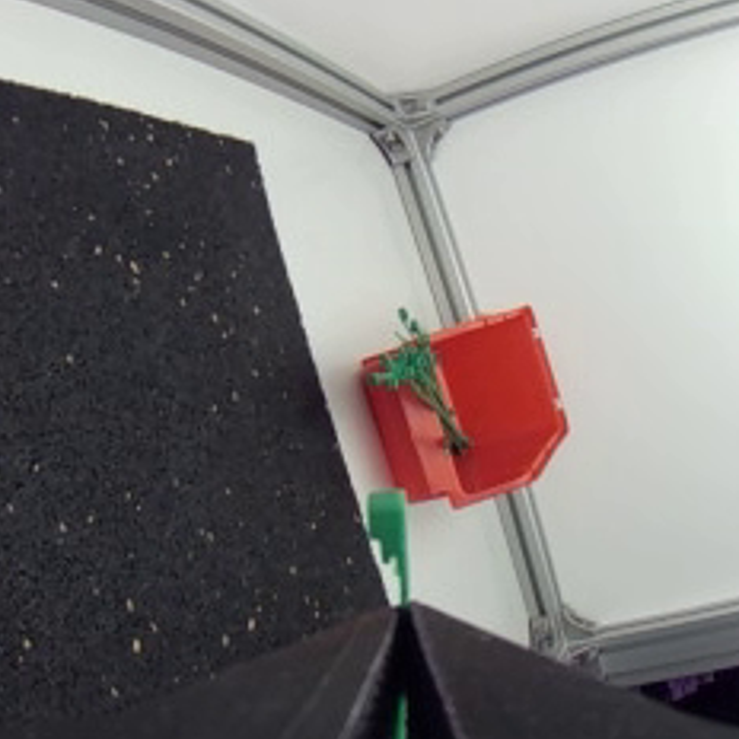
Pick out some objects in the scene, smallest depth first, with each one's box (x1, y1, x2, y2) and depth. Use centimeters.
green plastic plant: [370, 309, 471, 456], 52.3 cm
red plastic bin: [363, 306, 567, 506], 77.6 cm

